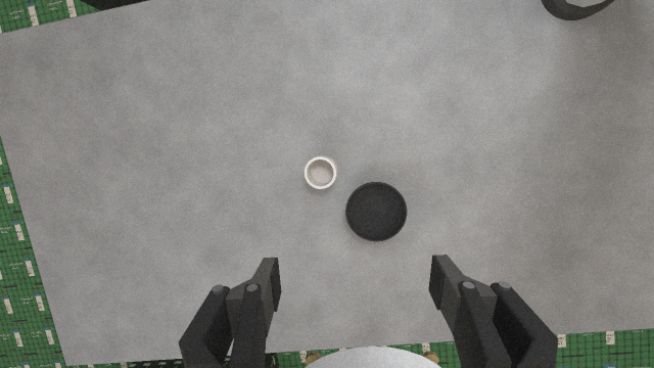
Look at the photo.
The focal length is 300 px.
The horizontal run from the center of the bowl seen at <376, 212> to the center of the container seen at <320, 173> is 94 millimeters.
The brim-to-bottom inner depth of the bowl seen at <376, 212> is 29 millimeters.
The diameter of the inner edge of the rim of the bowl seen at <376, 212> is 80 millimeters.
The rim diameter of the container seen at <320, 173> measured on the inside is 37 millimeters.
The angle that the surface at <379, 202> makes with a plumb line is 88°.
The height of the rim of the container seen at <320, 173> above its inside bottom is 34 millimeters.
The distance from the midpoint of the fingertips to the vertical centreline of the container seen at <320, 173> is 56 millimeters.
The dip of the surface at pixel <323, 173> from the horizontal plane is 0°.
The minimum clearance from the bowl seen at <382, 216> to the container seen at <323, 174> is 30 millimeters.
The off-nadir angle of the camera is 10°.
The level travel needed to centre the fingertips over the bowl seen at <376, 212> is 39 millimeters.
